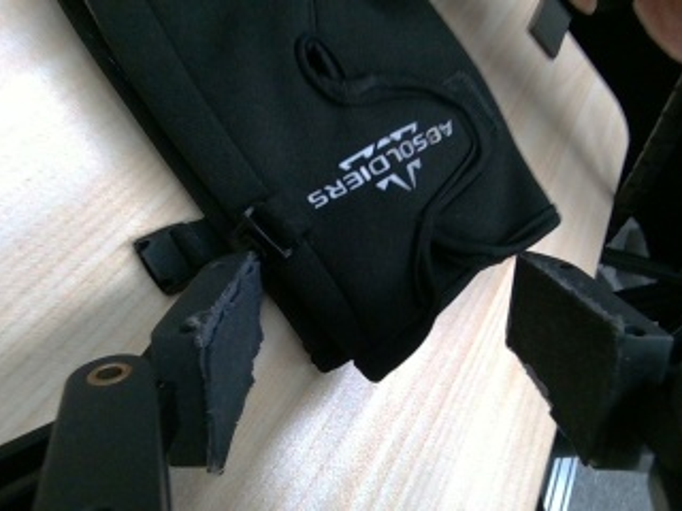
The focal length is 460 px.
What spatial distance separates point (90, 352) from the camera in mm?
96

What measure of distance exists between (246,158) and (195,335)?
61 mm

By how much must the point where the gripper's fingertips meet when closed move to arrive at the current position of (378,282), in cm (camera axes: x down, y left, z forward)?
(-0.1, 0.1, 0.7)

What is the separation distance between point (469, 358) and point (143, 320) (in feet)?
0.335

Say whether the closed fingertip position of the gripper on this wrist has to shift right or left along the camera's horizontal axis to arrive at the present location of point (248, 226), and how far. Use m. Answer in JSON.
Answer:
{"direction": "left", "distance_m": 0.031}

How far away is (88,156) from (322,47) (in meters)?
0.068

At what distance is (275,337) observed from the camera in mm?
119

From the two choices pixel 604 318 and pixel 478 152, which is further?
pixel 478 152

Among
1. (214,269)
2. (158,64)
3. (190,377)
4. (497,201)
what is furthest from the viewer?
(497,201)

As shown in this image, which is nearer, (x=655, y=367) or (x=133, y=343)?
(x=655, y=367)

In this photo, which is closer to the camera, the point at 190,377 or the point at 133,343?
the point at 190,377

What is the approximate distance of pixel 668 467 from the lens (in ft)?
0.199

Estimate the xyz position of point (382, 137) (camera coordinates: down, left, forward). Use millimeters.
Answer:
(-33, -12, 130)

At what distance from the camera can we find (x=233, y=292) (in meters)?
0.078

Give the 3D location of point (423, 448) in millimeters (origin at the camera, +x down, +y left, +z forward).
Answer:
(56, -24, 134)

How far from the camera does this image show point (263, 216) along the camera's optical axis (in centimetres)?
9.6

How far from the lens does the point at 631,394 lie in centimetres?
6.7

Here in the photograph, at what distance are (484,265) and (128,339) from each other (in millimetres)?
96

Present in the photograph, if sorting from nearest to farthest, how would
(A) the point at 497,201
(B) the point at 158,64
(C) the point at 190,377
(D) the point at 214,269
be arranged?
(C) the point at 190,377
(D) the point at 214,269
(B) the point at 158,64
(A) the point at 497,201

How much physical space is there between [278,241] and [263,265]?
0.51 inches

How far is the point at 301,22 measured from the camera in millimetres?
128

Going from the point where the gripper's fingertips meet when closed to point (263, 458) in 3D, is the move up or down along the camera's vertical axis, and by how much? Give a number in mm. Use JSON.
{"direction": "down", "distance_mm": 41}

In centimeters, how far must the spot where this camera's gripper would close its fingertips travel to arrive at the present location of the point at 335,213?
2.3

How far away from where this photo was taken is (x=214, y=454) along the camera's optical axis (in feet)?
0.222

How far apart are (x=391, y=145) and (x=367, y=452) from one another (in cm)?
8.5

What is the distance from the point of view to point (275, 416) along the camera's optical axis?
0.113m

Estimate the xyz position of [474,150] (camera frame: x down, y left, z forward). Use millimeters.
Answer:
(-33, -41, 144)
